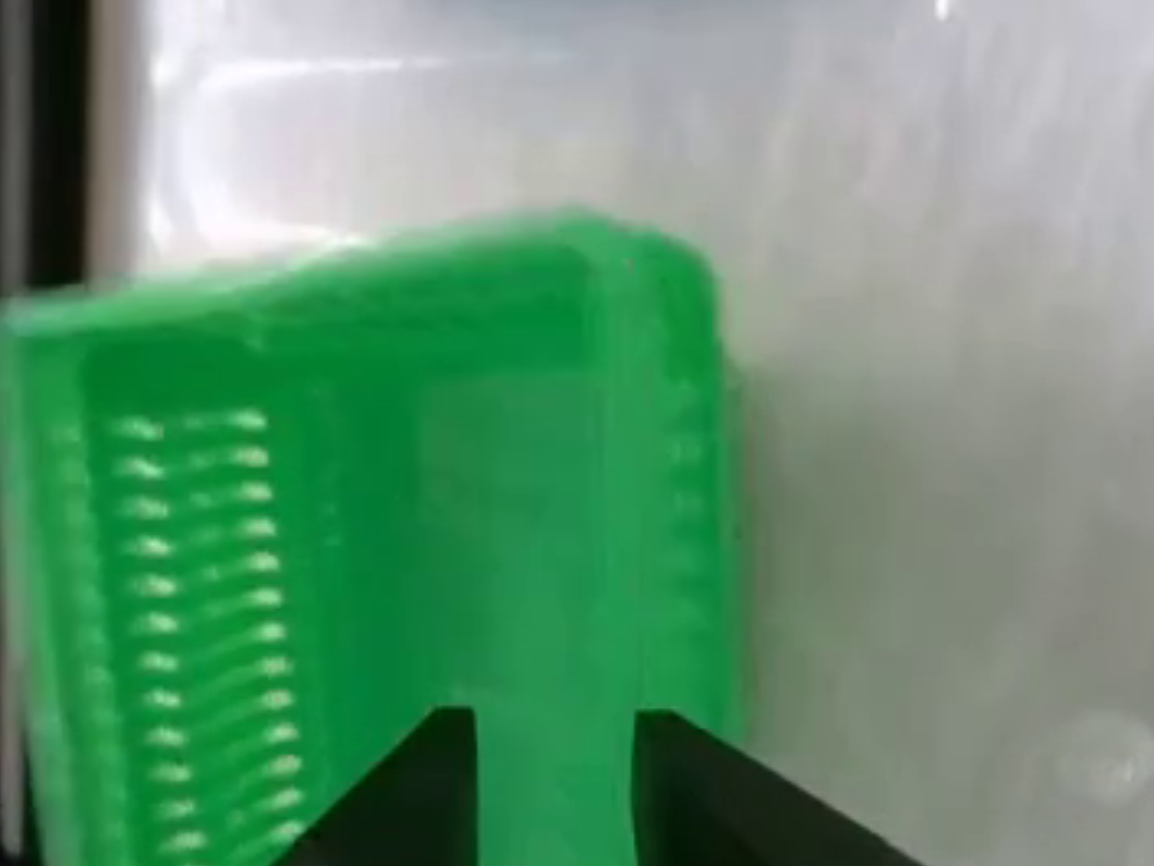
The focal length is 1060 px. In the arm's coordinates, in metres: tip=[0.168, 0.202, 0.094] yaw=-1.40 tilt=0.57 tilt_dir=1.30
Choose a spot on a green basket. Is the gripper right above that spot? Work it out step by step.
Green basket: at (357, 527)
Where the gripper would land: (792, 617)
Offset right in the image ≈ -0.077 m
Offset up in the image ≈ 0.016 m
Image right, in the arm's axes = (cos(yaw), sin(yaw)) = (cos(-1.40), sin(-1.40)) = (0.170, -0.985)
Image up, in the arm's axes = (-sin(yaw), cos(yaw)) = (0.985, 0.170)
Move = offset right · image right + offset up · image up = -0.077 · (0.170, -0.985) + 0.016 · (0.985, 0.170) = (0.003, 0.079) m
New position = tip + move = (0.168, 0.202) + (0.003, 0.079) = (0.171, 0.281) m
Distance to move = √(0.003² + 0.079²) = 0.079 m
Lined up (within 0.02 m)? 0.079 ≥ 0.02, so no
